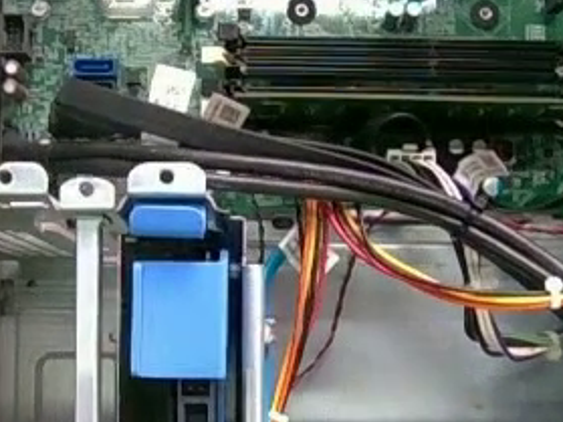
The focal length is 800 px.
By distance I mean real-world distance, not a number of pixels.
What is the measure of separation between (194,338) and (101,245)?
0.101 feet

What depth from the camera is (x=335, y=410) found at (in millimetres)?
328

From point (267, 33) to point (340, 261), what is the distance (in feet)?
0.319

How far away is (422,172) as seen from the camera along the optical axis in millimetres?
294

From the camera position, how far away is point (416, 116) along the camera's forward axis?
12.33 inches

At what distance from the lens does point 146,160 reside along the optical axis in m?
0.254

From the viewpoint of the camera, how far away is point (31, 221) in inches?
8.16

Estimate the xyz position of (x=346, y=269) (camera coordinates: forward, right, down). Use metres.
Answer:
(0.338, 0.027, 0.025)

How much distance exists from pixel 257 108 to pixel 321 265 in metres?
0.074

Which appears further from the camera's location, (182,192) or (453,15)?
(453,15)

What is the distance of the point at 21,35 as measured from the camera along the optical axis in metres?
0.317

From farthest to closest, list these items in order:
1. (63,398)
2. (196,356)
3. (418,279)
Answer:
1. (63,398)
2. (418,279)
3. (196,356)

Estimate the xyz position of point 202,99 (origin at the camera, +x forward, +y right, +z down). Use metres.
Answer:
(0.314, -0.031, -0.042)

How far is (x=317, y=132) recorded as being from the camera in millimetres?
328

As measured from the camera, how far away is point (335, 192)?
0.852ft

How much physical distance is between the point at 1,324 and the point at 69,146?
10.0 cm

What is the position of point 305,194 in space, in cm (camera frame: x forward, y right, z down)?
(25.7, 0.7, -0.5)

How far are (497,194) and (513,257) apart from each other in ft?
0.240

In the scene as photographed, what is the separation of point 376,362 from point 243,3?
156 mm

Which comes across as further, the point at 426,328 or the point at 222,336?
the point at 426,328

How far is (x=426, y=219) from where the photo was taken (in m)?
0.266

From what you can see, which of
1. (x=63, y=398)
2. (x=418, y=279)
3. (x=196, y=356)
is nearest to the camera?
(x=196, y=356)

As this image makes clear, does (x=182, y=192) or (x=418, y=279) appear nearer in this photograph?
(x=182, y=192)
